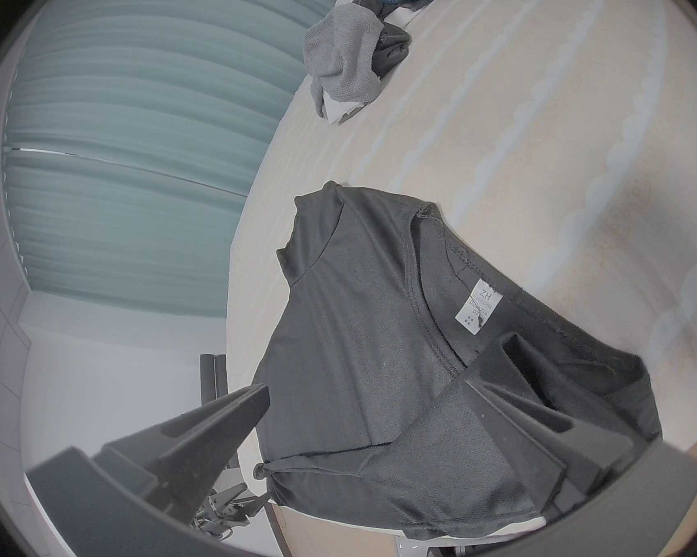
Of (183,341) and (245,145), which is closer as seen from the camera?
(245,145)

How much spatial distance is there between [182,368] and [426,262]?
262.4cm

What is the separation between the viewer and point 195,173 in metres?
1.170

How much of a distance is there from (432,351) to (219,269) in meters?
2.182

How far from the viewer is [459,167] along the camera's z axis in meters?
0.147

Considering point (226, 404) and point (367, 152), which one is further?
point (367, 152)

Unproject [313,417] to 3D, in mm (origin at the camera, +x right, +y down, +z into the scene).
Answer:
(-47, 180, 243)

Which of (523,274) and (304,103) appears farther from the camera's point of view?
(304,103)

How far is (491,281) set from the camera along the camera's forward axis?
118 mm

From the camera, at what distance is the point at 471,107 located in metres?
0.137

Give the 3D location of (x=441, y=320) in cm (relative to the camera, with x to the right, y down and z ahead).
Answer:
(6.6, 3.0, 14.1)

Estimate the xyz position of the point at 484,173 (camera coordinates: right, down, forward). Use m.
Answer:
(0.100, -0.079, 0.129)

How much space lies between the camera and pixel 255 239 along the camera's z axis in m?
0.735

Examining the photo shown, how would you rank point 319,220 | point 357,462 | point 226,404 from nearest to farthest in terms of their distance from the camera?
point 226,404 → point 357,462 → point 319,220

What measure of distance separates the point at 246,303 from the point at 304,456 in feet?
1.797

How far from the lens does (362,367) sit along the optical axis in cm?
19.1

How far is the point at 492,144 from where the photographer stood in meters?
0.123

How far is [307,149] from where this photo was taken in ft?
1.490

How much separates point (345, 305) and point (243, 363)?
587 mm

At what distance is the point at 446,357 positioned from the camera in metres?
0.130

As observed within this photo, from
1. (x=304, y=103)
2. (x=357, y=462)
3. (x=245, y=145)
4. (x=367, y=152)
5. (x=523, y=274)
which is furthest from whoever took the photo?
(x=245, y=145)

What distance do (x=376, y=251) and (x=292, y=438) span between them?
319 mm

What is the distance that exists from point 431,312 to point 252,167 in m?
1.569
